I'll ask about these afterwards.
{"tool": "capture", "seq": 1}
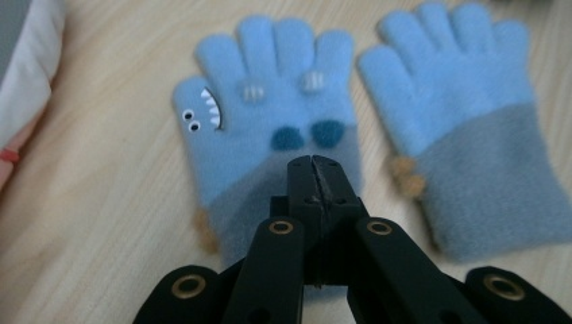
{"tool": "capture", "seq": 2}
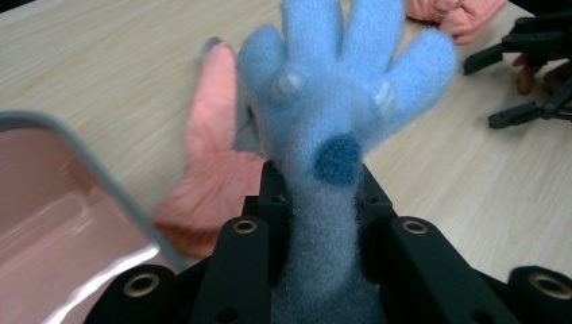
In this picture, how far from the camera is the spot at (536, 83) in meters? 0.350 m
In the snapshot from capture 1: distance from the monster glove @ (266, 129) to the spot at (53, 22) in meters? 0.102 m
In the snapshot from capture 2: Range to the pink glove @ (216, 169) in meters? 0.209 m
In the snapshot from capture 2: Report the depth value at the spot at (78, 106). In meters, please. 0.274 m
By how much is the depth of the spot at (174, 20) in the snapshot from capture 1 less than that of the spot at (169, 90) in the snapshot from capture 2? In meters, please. 0.140 m
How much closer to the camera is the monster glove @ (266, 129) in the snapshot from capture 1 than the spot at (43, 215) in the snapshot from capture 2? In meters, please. 0.086 m
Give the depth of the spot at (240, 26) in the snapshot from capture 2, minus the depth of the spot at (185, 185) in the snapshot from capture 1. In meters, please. 0.222 m
